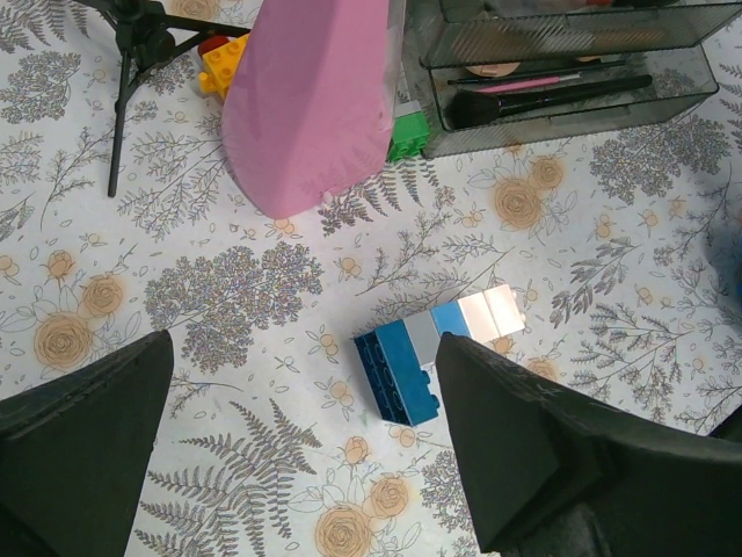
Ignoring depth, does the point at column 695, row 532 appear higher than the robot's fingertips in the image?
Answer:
No.
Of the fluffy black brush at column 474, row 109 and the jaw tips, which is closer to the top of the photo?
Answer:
The fluffy black brush at column 474, row 109 is nearer the top of the photo than the jaw tips.
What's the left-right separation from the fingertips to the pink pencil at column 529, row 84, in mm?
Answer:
For the pink pencil at column 529, row 84: 191 mm to the right.
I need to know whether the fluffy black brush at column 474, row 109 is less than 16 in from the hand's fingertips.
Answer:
Yes
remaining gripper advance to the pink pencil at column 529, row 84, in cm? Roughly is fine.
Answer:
Something like 32 cm.
